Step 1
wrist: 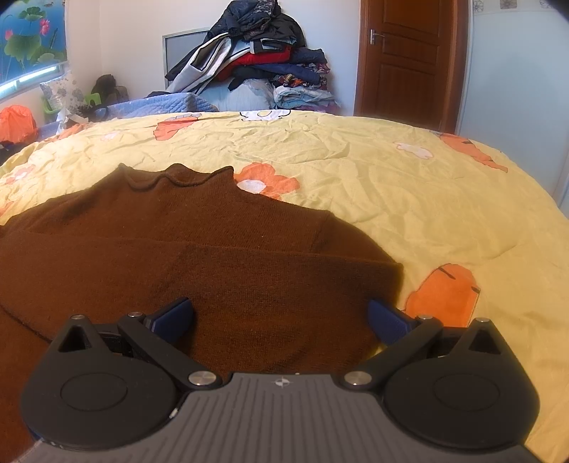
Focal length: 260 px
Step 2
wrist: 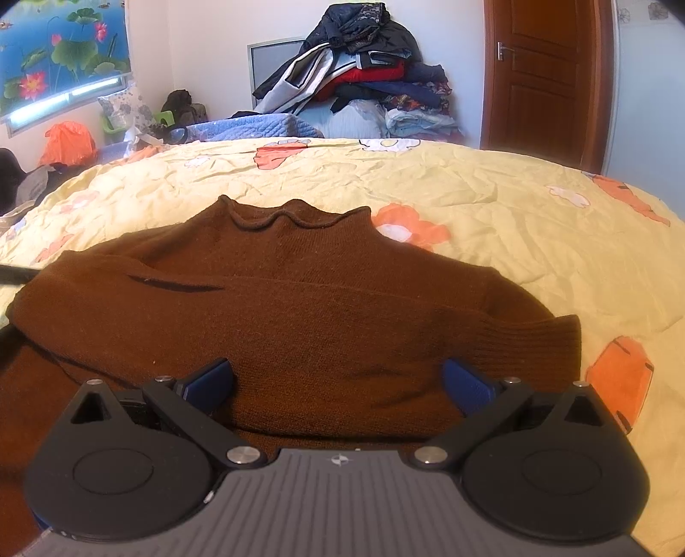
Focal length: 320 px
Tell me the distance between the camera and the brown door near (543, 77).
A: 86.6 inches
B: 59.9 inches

B

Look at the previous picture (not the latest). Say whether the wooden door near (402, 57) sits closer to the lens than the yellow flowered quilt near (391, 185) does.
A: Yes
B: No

B

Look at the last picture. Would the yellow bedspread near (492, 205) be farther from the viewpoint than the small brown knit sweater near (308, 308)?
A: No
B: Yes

B

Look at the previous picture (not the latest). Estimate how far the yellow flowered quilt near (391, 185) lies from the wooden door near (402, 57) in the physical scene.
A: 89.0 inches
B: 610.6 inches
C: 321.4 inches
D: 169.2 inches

A

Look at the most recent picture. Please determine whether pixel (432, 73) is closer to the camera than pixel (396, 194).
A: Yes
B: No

B

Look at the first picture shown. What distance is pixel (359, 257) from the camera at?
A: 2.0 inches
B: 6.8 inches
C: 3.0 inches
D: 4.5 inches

B

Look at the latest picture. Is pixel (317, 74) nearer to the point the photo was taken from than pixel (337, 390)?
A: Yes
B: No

B

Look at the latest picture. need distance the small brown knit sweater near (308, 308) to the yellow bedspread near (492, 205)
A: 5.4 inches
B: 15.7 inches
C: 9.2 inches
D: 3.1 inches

C

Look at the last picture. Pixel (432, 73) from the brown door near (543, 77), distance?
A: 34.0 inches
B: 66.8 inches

A

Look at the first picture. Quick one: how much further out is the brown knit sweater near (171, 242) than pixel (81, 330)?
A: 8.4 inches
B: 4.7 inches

B

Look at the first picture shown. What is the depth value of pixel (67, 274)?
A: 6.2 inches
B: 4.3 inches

A

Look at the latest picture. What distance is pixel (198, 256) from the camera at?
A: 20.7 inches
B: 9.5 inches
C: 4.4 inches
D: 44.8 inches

B

